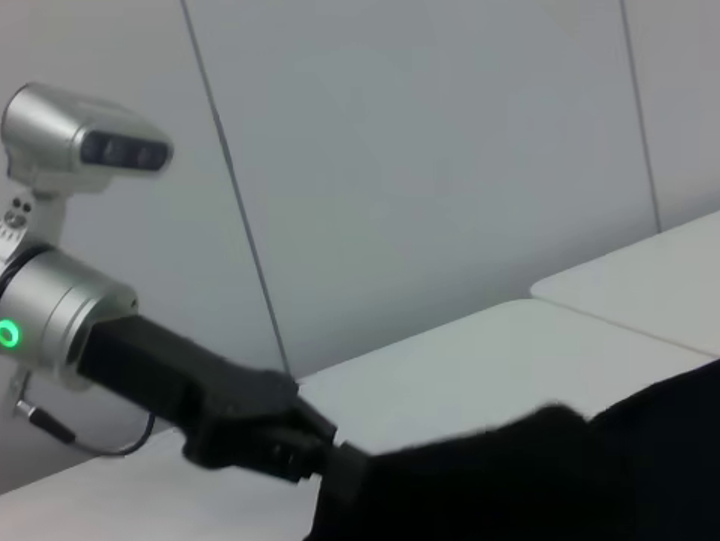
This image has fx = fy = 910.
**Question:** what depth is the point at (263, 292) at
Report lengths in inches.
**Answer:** 32.2

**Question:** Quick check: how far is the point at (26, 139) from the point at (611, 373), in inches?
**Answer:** 16.0

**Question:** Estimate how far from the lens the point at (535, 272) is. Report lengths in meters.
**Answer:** 0.900

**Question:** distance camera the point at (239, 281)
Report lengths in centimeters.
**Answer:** 80.8

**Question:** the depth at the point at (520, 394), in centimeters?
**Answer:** 63.4

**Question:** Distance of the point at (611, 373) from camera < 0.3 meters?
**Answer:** no

